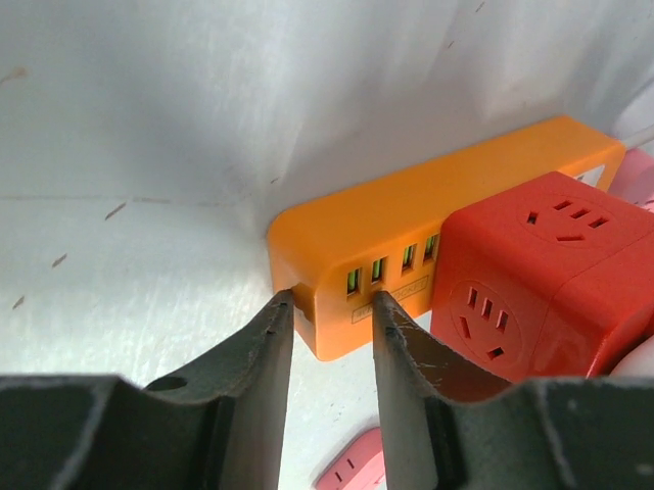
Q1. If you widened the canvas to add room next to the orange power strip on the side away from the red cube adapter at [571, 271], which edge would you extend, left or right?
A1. left

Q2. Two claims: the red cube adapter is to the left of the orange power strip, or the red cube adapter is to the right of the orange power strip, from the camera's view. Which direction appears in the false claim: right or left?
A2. left

